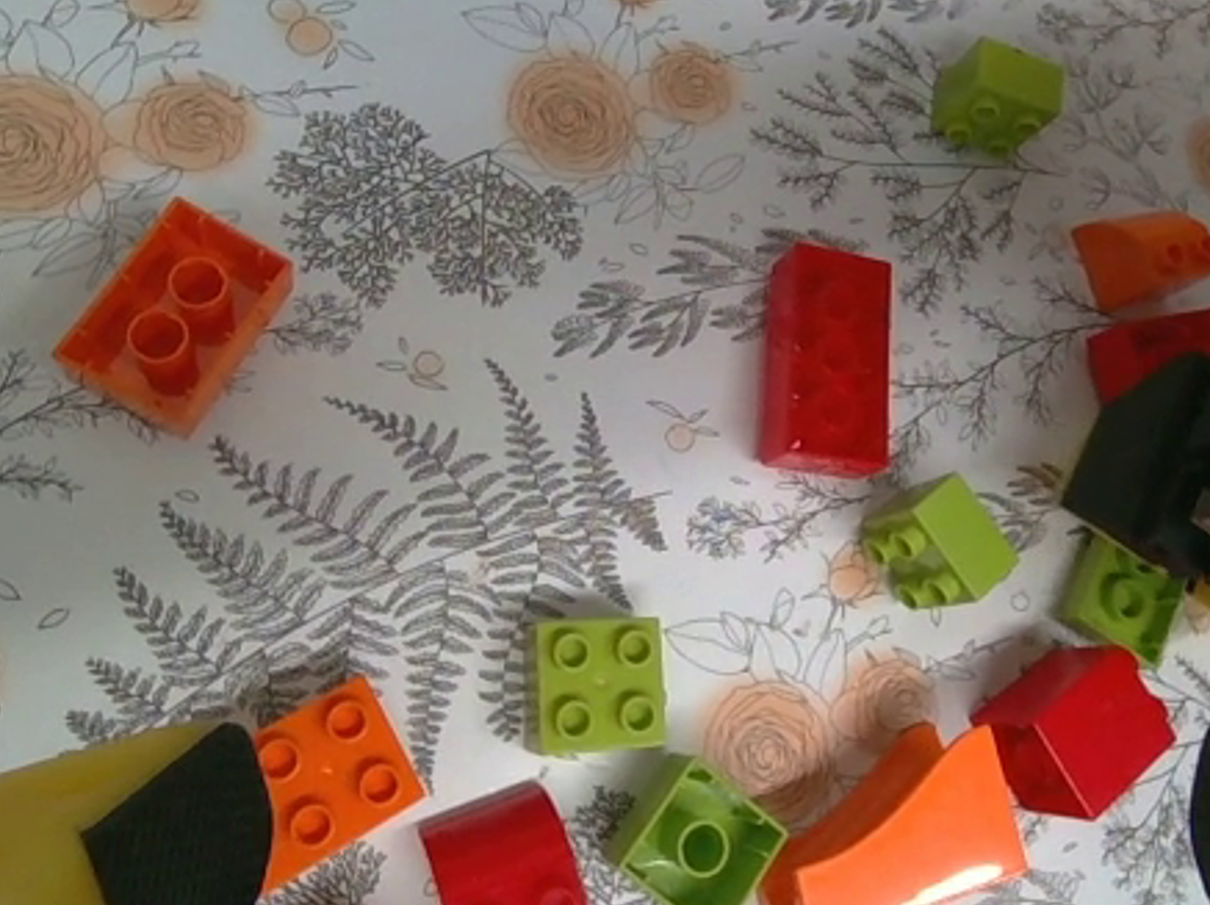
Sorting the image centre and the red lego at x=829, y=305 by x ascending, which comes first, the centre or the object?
the centre
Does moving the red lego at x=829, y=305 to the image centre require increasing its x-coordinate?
no
